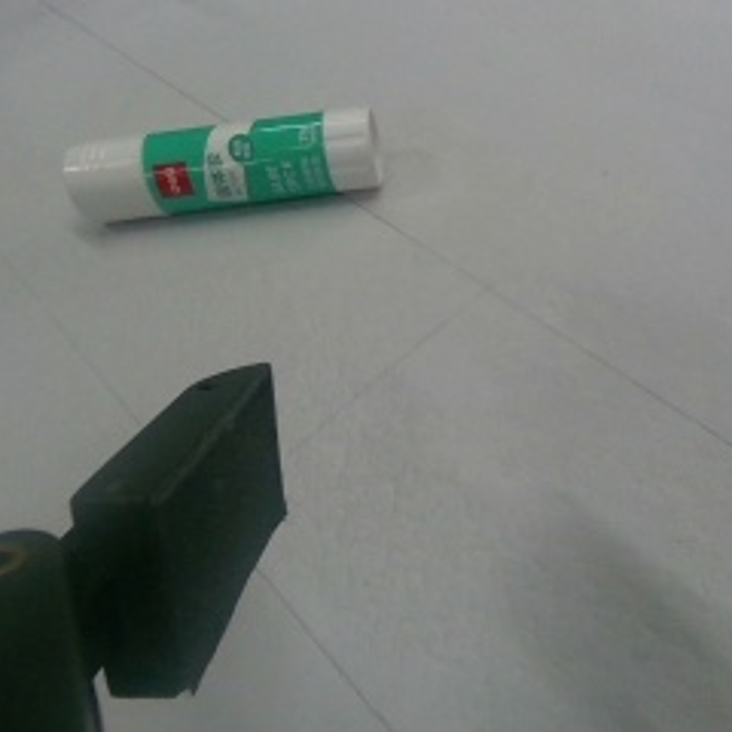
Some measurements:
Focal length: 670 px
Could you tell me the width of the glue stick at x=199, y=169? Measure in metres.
0.024 m
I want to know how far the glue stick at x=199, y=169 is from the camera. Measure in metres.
0.202 m
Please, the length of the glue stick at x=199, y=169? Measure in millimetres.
98 mm
